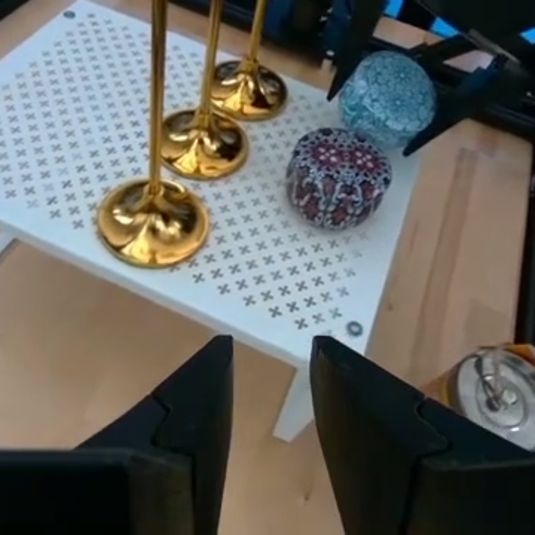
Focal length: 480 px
range to the candle stick holder at [153, 214] from gripper tips = 18.7 centimeters
range to the dark patterned round tin at [338, 168] from gripper tips = 20.2 centimeters
